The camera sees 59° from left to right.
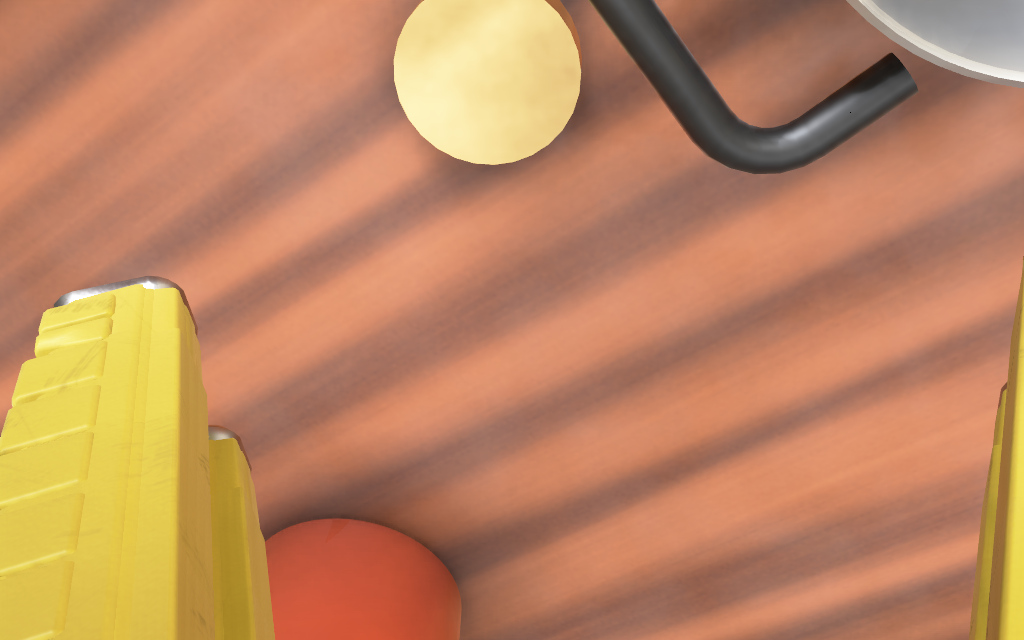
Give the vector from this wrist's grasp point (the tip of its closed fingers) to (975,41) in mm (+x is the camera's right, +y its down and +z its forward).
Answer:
(74, -58, 25)

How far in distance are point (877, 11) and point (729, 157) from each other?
0.128 ft

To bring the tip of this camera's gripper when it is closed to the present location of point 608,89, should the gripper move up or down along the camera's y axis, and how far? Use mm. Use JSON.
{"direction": "up", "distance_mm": 62}

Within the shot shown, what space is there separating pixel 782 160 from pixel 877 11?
3.5 centimetres

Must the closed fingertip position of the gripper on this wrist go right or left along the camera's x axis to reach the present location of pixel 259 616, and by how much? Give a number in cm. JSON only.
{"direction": "left", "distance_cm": 4.7}

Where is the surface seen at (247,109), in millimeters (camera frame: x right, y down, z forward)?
(-68, -54, 235)

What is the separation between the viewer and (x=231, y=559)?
13.0 cm

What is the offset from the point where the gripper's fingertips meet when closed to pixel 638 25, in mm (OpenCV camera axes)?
(12, -62, 29)

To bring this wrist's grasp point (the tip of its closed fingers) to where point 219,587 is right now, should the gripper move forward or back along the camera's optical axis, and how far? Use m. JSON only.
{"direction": "back", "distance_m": 0.020}

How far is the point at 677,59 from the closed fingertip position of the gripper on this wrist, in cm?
6.8

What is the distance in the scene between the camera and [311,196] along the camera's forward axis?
24.7 centimetres

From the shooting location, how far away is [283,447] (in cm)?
29.6

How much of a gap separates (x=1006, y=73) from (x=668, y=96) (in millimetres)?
61

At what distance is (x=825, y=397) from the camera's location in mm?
268

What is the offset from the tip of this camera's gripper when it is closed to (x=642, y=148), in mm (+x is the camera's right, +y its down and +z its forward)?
(21, -49, 86)

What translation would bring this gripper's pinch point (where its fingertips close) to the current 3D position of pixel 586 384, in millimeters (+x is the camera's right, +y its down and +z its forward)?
(10, 14, 127)

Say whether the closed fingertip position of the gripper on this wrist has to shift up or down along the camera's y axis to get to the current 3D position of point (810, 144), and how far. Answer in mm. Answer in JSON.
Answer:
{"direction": "up", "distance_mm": 41}

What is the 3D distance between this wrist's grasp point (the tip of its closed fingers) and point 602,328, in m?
0.12

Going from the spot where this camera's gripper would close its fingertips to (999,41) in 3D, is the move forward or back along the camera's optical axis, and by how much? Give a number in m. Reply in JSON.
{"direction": "forward", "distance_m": 0.026}

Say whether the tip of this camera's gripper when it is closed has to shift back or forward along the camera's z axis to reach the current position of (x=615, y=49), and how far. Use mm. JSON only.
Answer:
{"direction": "forward", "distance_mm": 73}
